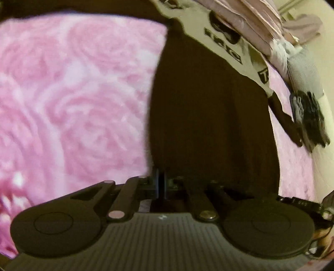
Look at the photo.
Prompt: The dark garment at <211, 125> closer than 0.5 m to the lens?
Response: yes

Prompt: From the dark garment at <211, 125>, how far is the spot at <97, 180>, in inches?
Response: 7.2 in

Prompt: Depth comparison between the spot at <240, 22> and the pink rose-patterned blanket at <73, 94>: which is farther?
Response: the spot at <240, 22>

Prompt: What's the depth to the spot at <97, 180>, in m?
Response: 0.138 m

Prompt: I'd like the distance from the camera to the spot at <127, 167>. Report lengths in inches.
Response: 6.2 in

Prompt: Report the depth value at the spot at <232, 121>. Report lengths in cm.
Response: 27.0 cm

